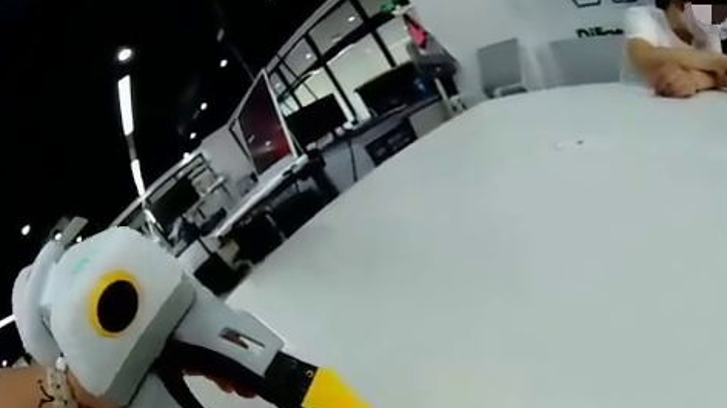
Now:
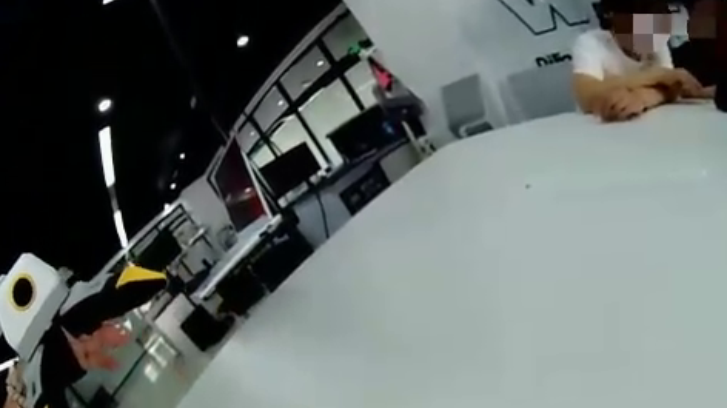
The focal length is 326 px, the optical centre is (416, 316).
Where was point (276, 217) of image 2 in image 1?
[302, 158]
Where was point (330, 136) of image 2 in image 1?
[358, 90]
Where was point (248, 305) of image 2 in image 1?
[265, 254]
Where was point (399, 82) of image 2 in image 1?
[434, 40]
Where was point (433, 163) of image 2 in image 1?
[465, 119]
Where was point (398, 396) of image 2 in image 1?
[436, 350]
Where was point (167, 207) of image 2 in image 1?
[186, 156]
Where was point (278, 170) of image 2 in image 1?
[302, 120]
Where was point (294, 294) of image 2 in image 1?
[317, 238]
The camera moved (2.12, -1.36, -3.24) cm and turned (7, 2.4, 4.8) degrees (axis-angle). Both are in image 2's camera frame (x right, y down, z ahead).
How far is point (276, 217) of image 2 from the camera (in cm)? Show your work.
Same point in image 1: (302, 158)
Lens distortion: too large to triangulate
Depth by eye ≈ 67.3 cm
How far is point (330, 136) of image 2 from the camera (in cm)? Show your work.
Same point in image 1: (358, 90)
Lens distortion: too large to triangulate
Depth by eye ≈ 310.8 cm
